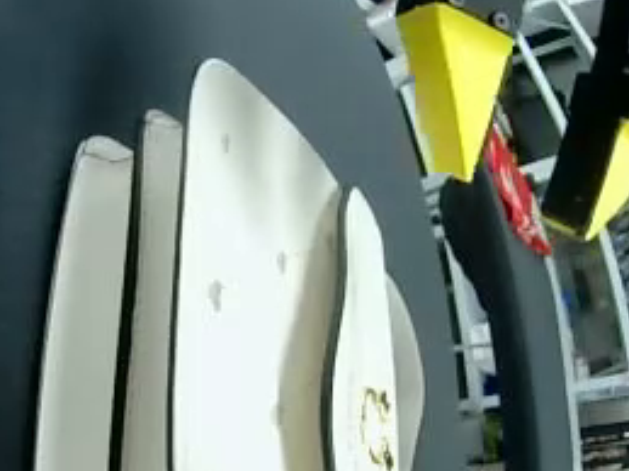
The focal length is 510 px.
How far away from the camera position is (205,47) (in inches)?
10.84

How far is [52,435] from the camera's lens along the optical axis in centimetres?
11.8

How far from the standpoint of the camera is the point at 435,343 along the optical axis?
16.59 inches

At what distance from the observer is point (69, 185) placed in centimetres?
16.3

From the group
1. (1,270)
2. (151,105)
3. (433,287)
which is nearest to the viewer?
(1,270)

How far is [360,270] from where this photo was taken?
0.18m

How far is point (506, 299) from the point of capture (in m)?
0.94

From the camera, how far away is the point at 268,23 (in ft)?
1.20

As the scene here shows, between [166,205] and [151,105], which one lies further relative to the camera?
[151,105]

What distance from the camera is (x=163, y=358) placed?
0.10 m

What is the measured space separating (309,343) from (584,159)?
97 millimetres

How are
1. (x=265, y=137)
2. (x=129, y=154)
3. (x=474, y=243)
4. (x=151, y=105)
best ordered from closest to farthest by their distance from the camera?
1. (x=265, y=137)
2. (x=129, y=154)
3. (x=151, y=105)
4. (x=474, y=243)

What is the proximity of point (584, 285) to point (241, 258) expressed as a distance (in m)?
3.47

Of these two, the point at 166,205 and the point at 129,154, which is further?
the point at 129,154

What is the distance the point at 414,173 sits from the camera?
52.9 centimetres

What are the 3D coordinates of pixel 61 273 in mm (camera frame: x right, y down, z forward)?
(-75, 9, 142)

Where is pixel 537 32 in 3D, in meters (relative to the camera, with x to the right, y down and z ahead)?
(1.744, -1.638, 3.482)

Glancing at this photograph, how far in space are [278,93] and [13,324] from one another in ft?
0.79

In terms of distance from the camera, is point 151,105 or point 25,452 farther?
point 151,105

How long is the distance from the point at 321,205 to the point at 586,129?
9.4 cm

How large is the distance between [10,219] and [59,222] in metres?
0.02

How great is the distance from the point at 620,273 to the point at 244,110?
2.72m

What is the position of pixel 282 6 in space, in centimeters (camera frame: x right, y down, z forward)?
(-1.5, -19.6, 40.6)
